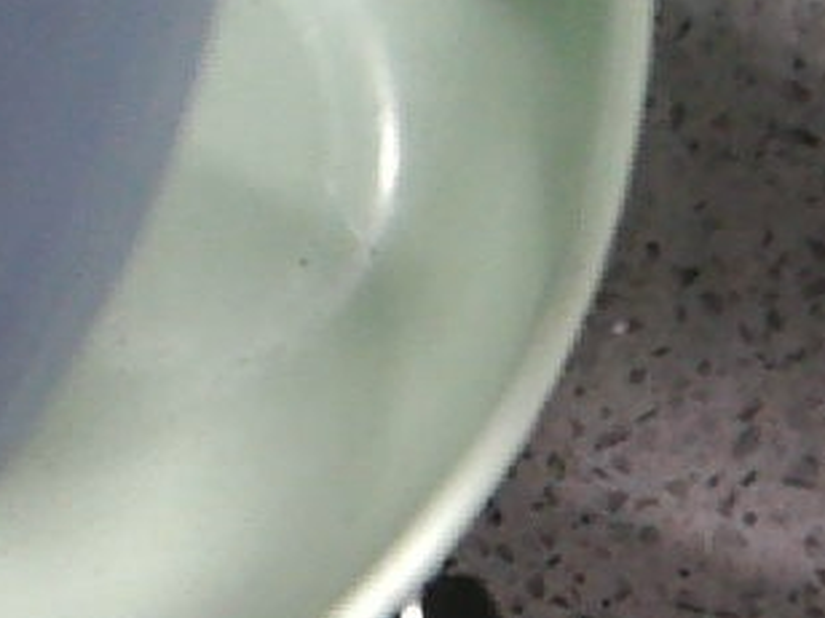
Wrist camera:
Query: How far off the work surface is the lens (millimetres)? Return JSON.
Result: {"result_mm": 148}
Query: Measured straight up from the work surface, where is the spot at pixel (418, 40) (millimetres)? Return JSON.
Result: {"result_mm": 18}
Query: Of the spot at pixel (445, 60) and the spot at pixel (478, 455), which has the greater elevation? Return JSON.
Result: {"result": "spot at pixel (478, 455)"}
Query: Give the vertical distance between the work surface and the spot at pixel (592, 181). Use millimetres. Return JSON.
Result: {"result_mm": 56}
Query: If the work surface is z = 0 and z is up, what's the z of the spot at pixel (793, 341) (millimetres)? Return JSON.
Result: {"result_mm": 0}
